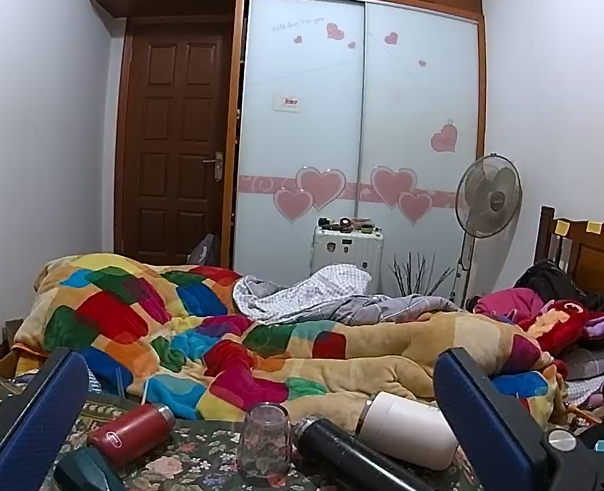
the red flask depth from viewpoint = 47.7 cm
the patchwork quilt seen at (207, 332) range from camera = 106.3 cm
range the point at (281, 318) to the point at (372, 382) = 37.0 cm
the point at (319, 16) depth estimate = 220.6 cm
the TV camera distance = No TV in this image
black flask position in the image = (362, 464)
